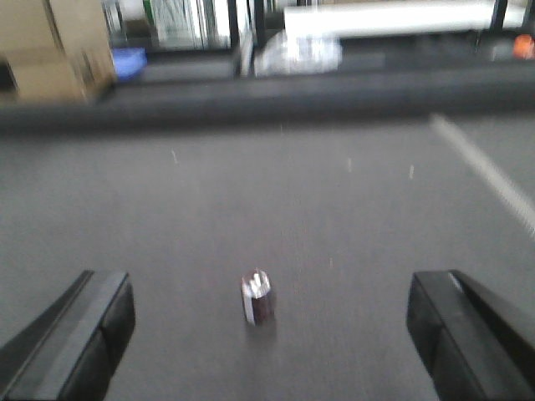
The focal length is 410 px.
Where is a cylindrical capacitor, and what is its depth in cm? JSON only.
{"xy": [257, 291], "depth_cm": 39.5}
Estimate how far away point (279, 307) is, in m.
0.42
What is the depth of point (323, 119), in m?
0.84
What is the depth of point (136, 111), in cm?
84.0
